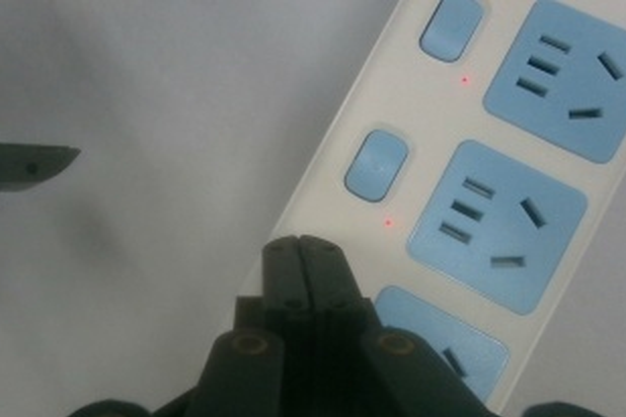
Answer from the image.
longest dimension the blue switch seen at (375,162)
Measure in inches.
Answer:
about 0.7 in
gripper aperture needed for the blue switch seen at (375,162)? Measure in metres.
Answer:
about 0.011 m
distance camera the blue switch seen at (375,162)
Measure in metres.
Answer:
about 0.114 m
